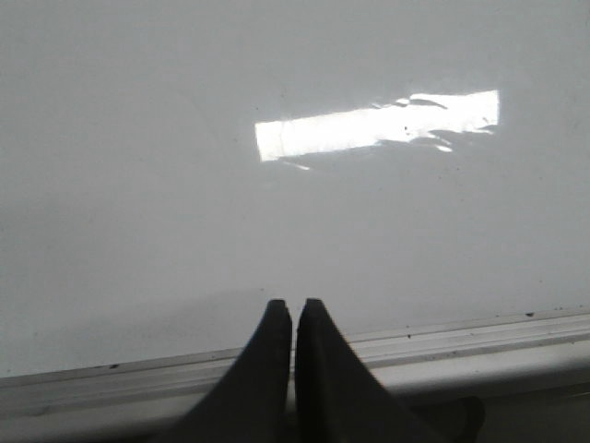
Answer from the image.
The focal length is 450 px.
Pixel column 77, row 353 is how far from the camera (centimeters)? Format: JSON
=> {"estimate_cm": 15.7}
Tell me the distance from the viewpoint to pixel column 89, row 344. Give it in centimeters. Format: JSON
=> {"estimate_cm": 15.9}
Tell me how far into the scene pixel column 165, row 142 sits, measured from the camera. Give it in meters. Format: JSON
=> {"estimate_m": 0.178}
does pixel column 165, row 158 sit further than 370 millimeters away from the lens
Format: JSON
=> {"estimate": false}
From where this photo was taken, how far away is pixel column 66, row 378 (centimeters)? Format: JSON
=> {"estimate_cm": 14.7}
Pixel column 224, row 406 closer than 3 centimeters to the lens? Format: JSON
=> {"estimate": false}
